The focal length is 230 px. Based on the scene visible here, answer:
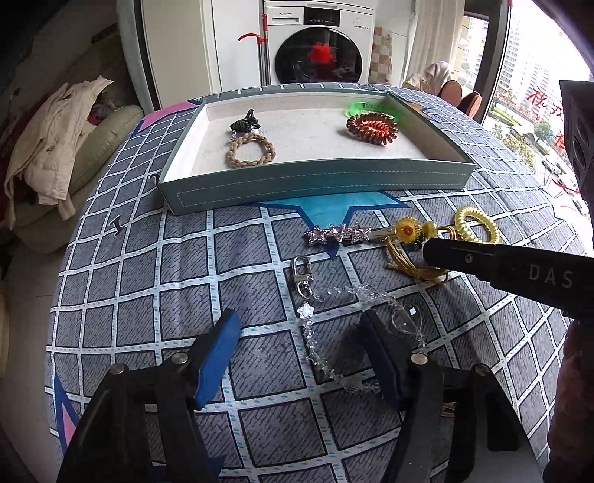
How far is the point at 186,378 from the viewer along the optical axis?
0.066 metres

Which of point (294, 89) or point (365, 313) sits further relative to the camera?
point (294, 89)

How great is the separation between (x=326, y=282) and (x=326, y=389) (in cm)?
6.4

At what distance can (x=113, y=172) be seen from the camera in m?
0.229

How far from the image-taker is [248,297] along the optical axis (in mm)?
132

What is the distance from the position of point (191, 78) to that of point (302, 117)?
85.6 centimetres

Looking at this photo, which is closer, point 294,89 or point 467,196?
point 467,196

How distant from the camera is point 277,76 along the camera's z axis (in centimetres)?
97.7

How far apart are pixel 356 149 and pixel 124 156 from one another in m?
0.336

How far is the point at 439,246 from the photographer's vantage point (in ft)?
0.415

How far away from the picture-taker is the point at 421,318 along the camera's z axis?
0.405 ft

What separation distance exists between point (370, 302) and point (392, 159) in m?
0.111

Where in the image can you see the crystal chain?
(334, 334)

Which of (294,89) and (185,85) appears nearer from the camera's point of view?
(294,89)

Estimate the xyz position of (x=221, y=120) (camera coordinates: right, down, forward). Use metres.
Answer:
(-0.113, -0.194, 0.280)

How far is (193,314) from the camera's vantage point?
126mm

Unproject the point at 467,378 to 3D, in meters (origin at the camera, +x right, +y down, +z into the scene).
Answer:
(0.063, 0.047, 0.059)

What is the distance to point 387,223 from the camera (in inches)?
6.60
